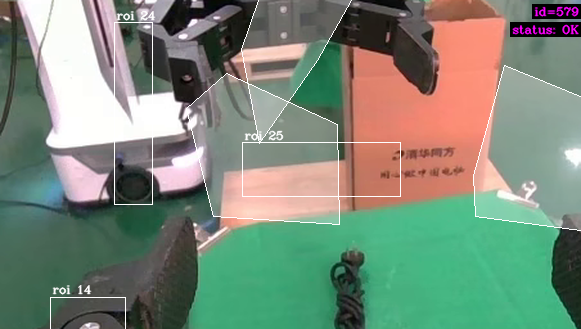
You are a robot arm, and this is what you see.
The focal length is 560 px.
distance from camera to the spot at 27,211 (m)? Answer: In this image, the depth of the spot at 27,211 is roughly 2.6 meters.
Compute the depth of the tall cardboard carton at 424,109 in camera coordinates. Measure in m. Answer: In this image, the depth of the tall cardboard carton at 424,109 is roughly 1.5 meters.
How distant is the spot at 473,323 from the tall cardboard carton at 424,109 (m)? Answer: The 3D distance between the tall cardboard carton at 424,109 and the spot at 473,323 comes to 0.9 meters.
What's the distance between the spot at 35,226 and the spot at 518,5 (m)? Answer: The estimated distance from the spot at 518,5 to the spot at 35,226 is 3.3 meters.
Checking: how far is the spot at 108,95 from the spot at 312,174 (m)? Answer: In the real scene, the spot at 108,95 and the spot at 312,174 are separated by 0.9 meters, point to point.
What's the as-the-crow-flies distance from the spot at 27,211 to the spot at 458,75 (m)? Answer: The segment joining the spot at 27,211 and the spot at 458,75 has a length of 2.0 meters.
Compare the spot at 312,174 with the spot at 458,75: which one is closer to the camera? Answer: Weighing the spot at 312,174 against the spot at 458,75 for camera distance, the nearer is the spot at 458,75.
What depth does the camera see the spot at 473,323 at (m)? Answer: The spot at 473,323 has a depth from the camera of 0.7 meters.
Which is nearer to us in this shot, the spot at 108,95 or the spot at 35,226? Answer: When the spot at 108,95 and the spot at 35,226 are compared by distance to the camera, the closer is the spot at 108,95.
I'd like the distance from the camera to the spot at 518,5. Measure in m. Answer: The estimated depth of the spot at 518,5 from the camera is 3.8 meters.
